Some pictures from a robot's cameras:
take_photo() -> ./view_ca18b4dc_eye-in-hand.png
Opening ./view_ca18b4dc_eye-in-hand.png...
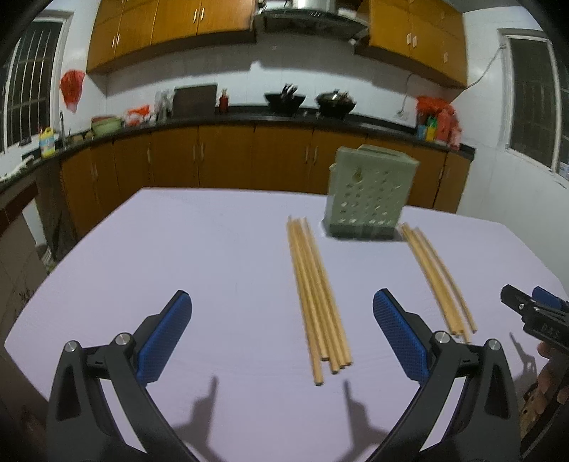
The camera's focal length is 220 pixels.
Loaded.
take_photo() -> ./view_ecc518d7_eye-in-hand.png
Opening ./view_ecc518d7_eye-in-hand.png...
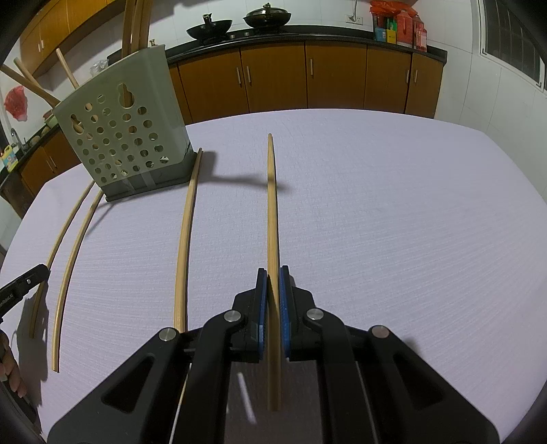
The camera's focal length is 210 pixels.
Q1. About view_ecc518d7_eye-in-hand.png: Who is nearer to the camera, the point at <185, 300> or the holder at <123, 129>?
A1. point at <185, 300>

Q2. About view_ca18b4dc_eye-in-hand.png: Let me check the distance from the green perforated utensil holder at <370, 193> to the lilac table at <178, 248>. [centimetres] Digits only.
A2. 29.9

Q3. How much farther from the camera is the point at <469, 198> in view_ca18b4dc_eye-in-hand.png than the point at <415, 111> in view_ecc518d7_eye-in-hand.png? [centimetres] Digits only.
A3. 22.9

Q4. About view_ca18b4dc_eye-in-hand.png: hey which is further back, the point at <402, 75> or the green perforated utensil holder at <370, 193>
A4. point at <402, 75>

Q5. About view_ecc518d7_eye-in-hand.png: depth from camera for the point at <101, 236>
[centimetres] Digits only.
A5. 17.3

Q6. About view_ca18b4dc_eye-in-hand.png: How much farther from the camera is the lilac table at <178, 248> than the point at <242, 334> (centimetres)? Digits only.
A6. 10.4

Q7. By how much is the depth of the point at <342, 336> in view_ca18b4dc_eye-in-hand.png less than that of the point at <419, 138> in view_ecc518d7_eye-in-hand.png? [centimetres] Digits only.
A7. 5.6

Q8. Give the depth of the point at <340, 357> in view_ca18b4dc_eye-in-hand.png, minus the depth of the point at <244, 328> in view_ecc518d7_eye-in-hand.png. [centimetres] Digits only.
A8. 9.1

